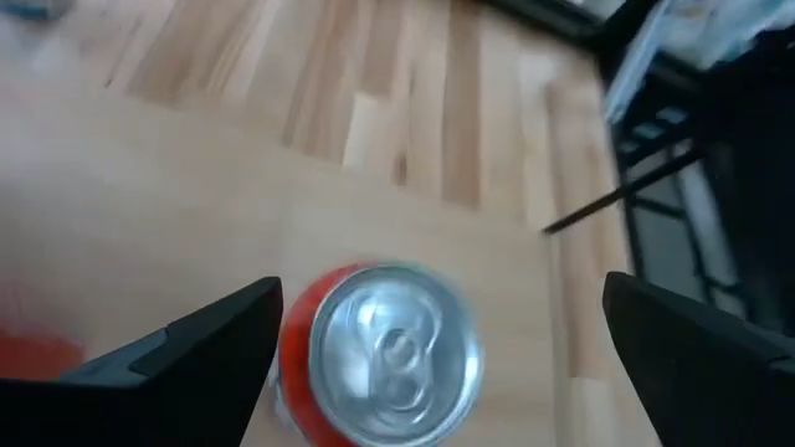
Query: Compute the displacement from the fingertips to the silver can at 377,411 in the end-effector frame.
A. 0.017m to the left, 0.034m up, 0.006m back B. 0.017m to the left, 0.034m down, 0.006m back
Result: B
